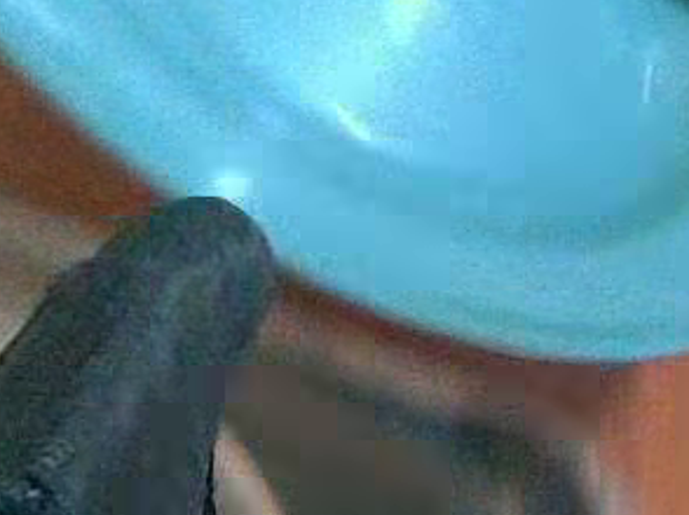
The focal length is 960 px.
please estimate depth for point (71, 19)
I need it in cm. 14.1 cm
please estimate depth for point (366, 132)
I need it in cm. 18.0 cm
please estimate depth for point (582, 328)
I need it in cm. 16.1 cm
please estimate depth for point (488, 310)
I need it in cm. 15.6 cm
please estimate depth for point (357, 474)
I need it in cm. 19.4 cm
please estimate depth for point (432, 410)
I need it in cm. 21.1 cm
